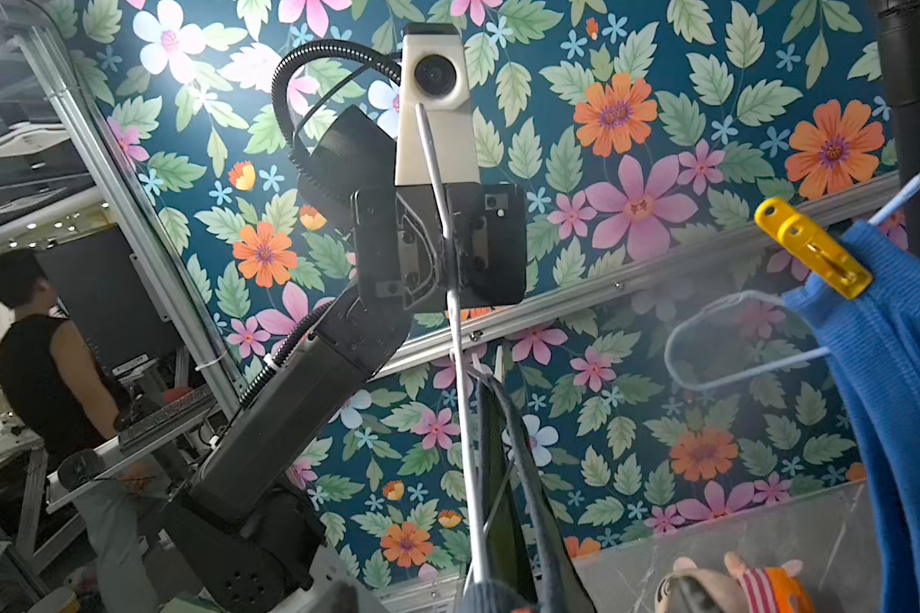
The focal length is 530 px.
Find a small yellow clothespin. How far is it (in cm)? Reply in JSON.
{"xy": [789, 228], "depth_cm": 20.2}
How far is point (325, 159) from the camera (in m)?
0.361
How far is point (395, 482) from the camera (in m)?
0.866
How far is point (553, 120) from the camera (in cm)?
66.8
